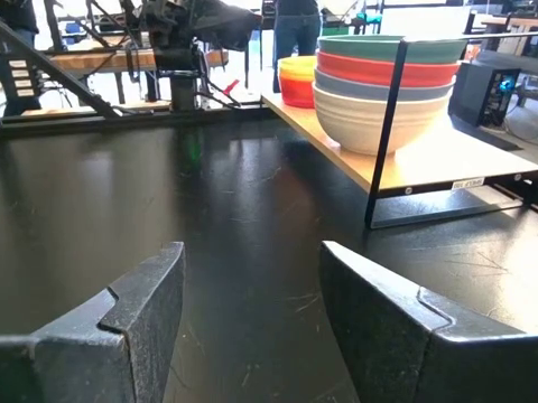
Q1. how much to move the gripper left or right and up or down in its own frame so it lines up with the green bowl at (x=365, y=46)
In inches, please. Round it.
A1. Shift 5 in right and 3 in up.

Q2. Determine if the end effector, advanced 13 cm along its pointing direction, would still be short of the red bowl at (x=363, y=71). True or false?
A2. true

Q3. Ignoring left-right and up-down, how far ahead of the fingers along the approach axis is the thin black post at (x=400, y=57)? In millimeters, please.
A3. 234 mm forward.

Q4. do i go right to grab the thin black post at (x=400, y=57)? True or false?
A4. true

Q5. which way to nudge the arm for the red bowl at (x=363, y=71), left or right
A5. That's right.

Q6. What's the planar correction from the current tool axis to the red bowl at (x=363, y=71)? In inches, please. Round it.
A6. You'd move 5 in right and 2 in up.

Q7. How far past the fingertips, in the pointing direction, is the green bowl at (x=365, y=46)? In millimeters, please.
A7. Looks like 287 mm.

